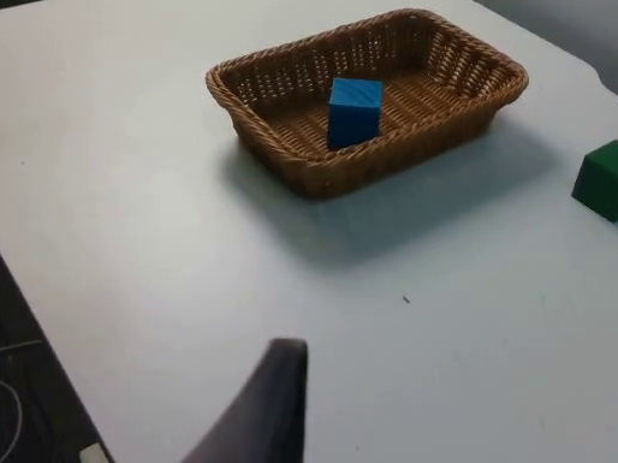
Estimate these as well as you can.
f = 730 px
How long is the basket from one end to the other? A rough figure will do. Say it as you would aloud. -> two hundred ninety-eight millimetres
Find the depth of the basket. A rough figure will do. Say it as you would aloud. -> six hundred thirty-one millimetres
How far is the basket located at (301, 156) to the cube located at (356, 110)? A rough figure will do. Say it as you would aloud. -> ninety-eight millimetres
